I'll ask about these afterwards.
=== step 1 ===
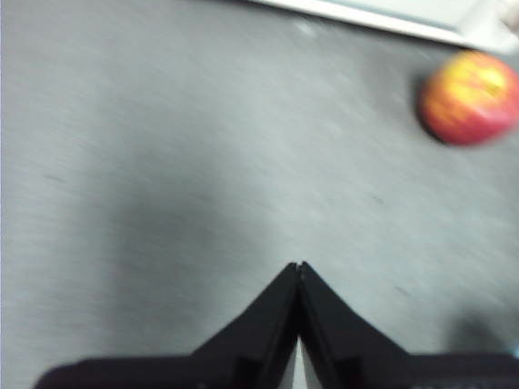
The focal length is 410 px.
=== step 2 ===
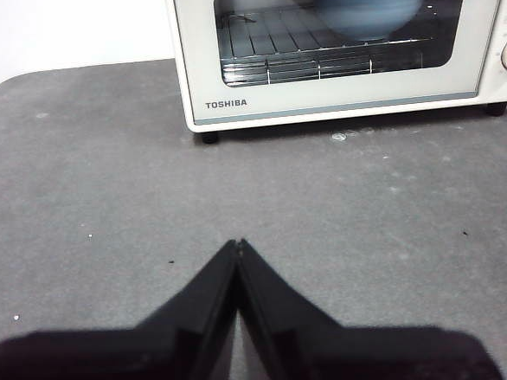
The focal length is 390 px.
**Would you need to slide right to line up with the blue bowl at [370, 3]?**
yes

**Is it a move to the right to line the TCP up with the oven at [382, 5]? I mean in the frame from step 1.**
yes

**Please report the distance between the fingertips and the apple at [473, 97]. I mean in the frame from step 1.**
about 25.4 cm

